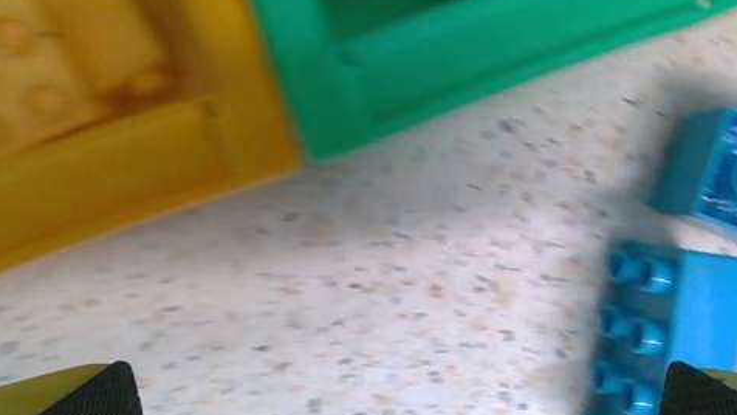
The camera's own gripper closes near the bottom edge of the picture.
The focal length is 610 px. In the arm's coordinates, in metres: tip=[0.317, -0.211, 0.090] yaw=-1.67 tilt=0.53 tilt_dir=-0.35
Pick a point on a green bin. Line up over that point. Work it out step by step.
Green bin: pixel (516, 25)
Going straight down, the gripper lands at: (362, 308)
Offset right in the image ≈ 0.031 m
Offset up in the image ≈ 0.069 m
Image right, in the arm's axes = (cos(yaw), sin(yaw)) = (cos(-1.67), sin(-1.67)) = (-0.099, -0.995)
Image up, in the arm's axes = (-sin(yaw), cos(yaw)) = (0.995, -0.099)
Move = offset right · image right + offset up · image up = 0.031 · (-0.099, -0.995) + 0.069 · (0.995, -0.099) = (0.066, -0.038) m
Target = tip + move = (0.317, -0.211) + (0.066, -0.038) = (0.383, -0.249) m
Length of the move = √(0.066² + (-0.038)²) = 0.076 m
Lined up to begin with (within 0.02 m)? 0.076 ≥ 0.02, so no
